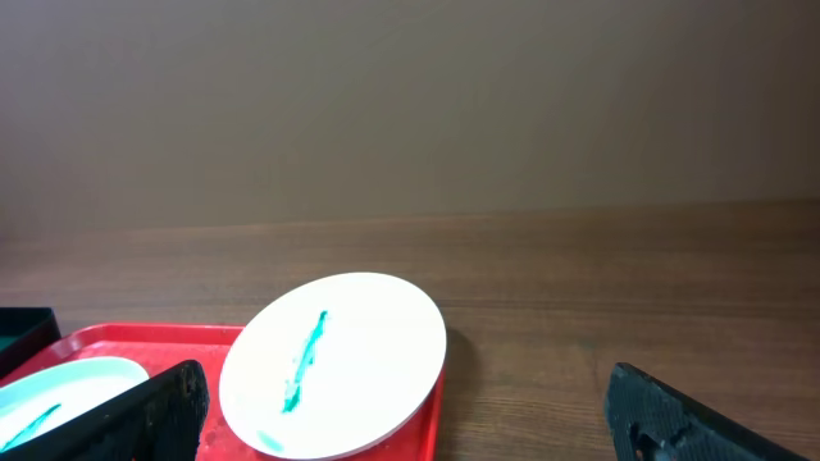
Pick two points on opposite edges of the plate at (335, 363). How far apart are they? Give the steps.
Real span ≈ 17.6 cm
Edge pixels: (226, 420), (440, 314)
Apparent span = √((440 - 226)² + (420 - 314)²) = 239 px
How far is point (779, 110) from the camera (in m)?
0.51
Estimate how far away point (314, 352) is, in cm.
36.0
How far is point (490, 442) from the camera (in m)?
0.28
